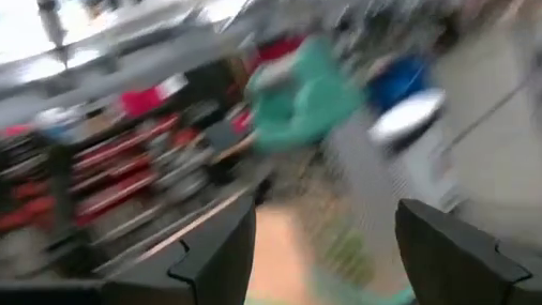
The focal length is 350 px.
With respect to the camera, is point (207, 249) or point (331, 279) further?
point (331, 279)

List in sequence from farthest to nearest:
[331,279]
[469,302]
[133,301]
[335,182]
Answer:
[331,279] > [335,182] > [469,302] > [133,301]

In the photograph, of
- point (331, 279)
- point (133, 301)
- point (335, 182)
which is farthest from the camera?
point (331, 279)

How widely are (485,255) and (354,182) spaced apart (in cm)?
23.8

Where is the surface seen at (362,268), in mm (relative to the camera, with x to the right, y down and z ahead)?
(85, 107, 318)

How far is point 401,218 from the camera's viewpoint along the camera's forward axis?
0.325 ft

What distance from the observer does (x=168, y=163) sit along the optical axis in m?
2.364

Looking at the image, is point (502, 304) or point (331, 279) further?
point (331, 279)

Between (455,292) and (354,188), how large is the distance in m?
0.233

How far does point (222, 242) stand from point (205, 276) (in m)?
0.011

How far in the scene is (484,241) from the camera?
0.229ft

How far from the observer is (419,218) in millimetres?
87

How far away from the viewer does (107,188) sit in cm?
227.0

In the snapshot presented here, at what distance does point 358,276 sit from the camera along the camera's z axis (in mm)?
322

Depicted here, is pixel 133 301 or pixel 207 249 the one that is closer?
pixel 133 301

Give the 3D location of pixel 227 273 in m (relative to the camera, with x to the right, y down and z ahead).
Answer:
(-0.009, 0.027, 0.077)

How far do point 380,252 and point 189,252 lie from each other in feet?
0.919

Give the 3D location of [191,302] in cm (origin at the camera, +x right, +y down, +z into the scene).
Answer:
(-1.3, 2.5, 5.8)

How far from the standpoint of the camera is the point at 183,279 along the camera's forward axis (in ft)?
0.194

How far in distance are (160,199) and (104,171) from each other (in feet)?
1.285

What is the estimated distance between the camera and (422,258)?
3.39 inches

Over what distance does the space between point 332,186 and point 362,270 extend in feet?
0.283

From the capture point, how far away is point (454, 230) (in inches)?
3.04
